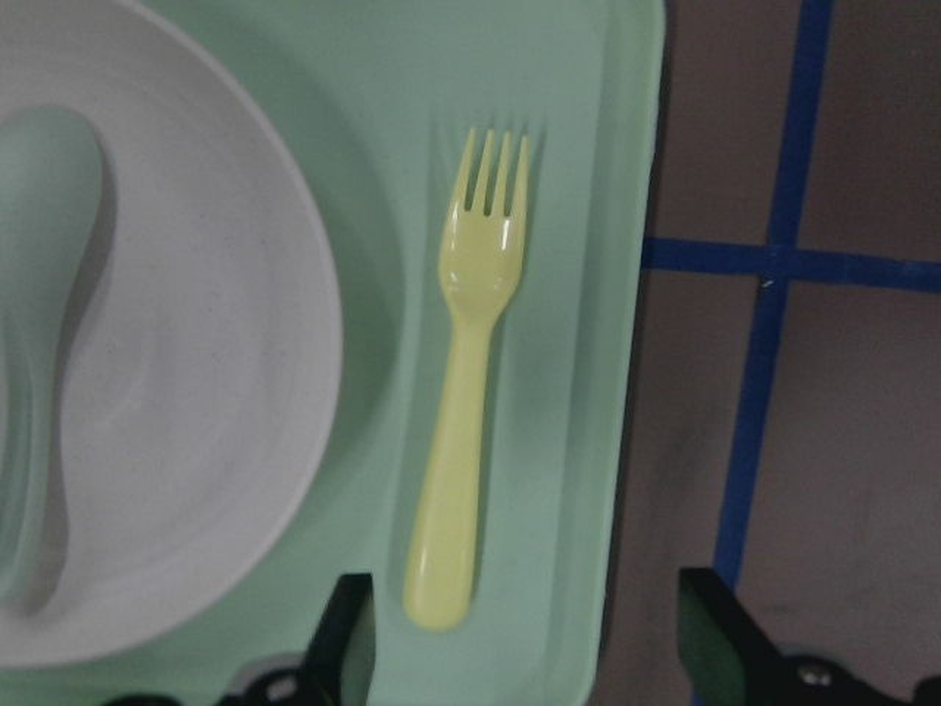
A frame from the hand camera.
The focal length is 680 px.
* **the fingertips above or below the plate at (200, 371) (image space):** below
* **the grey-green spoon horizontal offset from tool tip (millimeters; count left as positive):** 137
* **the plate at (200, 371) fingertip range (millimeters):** 124
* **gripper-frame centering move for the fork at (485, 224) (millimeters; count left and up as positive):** 9, 92
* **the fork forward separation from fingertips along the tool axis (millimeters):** 59
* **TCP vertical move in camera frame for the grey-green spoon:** up
